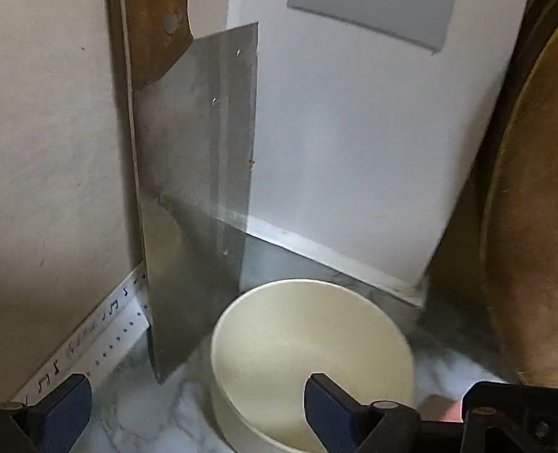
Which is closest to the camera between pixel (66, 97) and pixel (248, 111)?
Pixel (66, 97).

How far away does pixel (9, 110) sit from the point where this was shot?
115 mm.

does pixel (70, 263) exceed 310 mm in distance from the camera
No.

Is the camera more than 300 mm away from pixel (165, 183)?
No.

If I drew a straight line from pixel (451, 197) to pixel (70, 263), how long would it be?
197 mm.

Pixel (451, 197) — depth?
241 mm.

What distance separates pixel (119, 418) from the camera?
232 mm.

